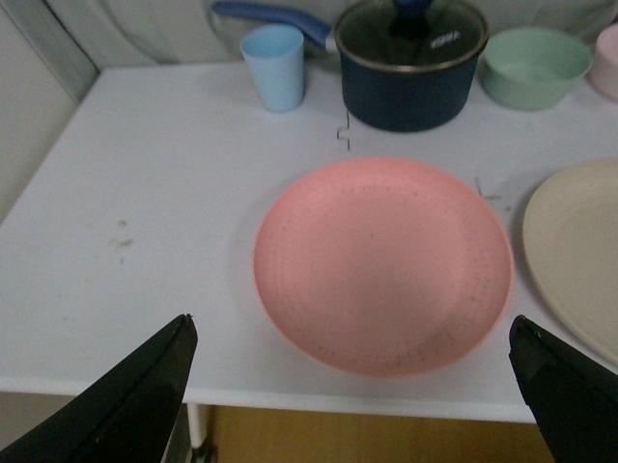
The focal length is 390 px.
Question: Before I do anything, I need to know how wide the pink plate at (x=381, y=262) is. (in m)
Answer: ~0.224 metres

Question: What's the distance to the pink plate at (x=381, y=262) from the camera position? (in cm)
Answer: ~36.7 centimetres

